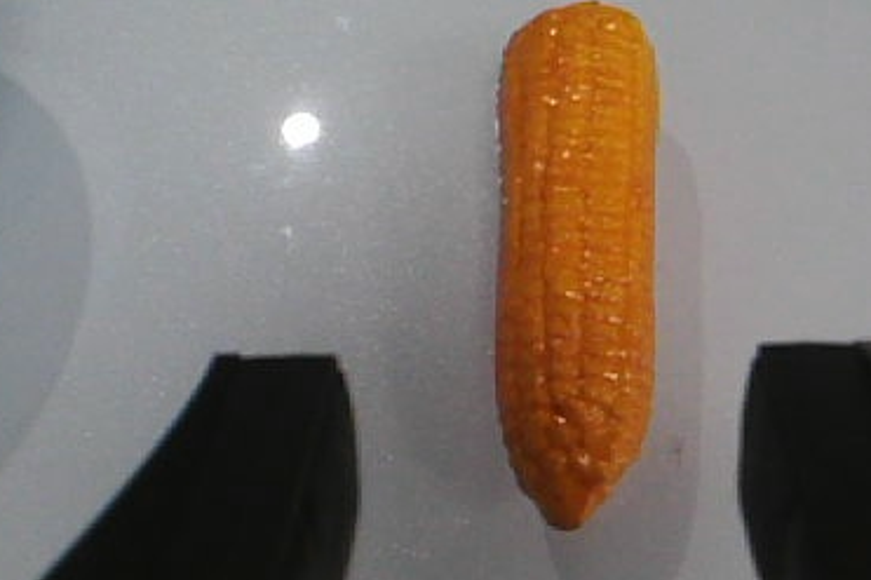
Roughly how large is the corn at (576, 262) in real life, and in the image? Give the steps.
Physical size ≈ 13.4 cm
Edges: (574, 527), (579, 3)
Apparent size = √((579 − 574)² + (527 − 3)²) = 524 px
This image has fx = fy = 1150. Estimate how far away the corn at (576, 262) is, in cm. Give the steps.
Depth = focal length × physical size / apparent size = 1150 × 13.4 / 524 = 29.4 cm
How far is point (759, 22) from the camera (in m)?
0.359
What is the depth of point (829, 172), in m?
0.332
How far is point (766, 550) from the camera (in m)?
0.103
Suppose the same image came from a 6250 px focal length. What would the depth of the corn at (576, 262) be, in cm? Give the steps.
Depth = focal length × physical size / apparent size = 6250 × 13.4 / 524 = 159.8 cm
